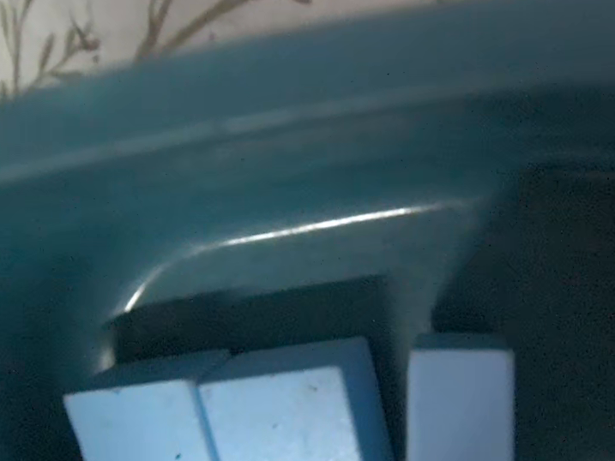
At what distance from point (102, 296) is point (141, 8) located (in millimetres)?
51

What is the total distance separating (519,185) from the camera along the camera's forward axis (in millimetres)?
95

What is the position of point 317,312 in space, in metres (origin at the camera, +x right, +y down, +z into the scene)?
(0.003, 0.015, 0.114)

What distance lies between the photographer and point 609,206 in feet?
0.29

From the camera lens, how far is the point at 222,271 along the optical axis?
12.0cm

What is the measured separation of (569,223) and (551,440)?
0.04 metres

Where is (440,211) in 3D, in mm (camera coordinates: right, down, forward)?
(24, -3, 101)

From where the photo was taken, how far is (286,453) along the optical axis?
10.5 cm

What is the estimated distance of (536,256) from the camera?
9.5cm

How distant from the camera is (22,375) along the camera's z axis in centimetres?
12.0

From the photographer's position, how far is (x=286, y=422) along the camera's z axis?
104mm

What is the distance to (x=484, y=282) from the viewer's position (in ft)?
0.33

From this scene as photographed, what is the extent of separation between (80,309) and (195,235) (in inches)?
1.03

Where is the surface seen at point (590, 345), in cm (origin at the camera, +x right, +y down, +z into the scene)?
(5.1, 1.9, 9.4)

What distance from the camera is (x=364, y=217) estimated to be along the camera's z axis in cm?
10.7
